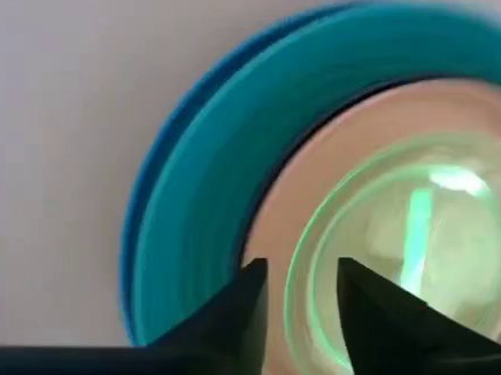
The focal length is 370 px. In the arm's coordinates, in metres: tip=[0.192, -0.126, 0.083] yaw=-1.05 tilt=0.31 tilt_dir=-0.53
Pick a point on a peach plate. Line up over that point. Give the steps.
Peach plate: at (275, 216)
Where the gripper would land: (252, 224)
Error right in the picture ≈ 0.010 m
Error up in the picture ≈ 0.003 m
Picture right, in the arm's axes = (cos(yaw), sin(yaw)) = (cos(-1.05), sin(-1.05)) = (0.498, -0.867)
Picture up, in the arm's axes = (-sin(yaw), cos(yaw)) = (0.867, 0.498)
Move = error right · picture right + error up · picture up = 0.010 · (0.498, -0.867) + 0.003 · (0.867, 0.498) = (0.008, -0.007) m
New position = tip + move = (0.192, -0.126) + (0.008, -0.007) = (0.200, -0.133) m
Distance to move = √(0.008² + (-0.007)²) = 0.011 m
Lined up before the move (within 0.02 m)? 0.011 < 0.02, so yes
